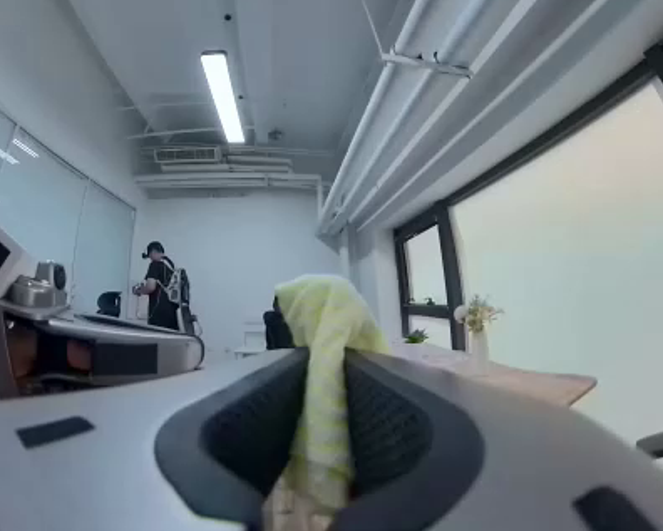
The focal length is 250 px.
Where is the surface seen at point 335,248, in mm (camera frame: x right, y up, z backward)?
(65, 253, -3886)

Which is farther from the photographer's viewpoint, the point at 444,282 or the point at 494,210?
the point at 444,282

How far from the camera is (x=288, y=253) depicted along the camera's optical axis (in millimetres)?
3779

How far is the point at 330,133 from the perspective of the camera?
316.6cm

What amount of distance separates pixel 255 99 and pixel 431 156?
215.1 centimetres

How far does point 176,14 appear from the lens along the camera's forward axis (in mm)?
1351

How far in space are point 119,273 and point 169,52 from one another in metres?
2.93

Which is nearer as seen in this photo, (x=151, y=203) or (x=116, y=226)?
(x=116, y=226)

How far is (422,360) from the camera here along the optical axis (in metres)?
1.27

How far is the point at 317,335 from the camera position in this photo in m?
0.11

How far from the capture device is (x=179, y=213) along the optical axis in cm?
359.7

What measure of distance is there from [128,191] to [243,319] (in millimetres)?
2546

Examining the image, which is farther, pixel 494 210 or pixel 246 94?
pixel 246 94

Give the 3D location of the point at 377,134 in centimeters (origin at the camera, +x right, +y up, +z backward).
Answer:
(27.1, 74.9, -133.0)

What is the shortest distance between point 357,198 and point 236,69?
1.90 meters

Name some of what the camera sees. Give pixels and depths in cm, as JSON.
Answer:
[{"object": "cloth", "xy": [325, 359], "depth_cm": 10.4}]

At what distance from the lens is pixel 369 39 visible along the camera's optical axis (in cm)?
173.5

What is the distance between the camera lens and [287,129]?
120.11 inches
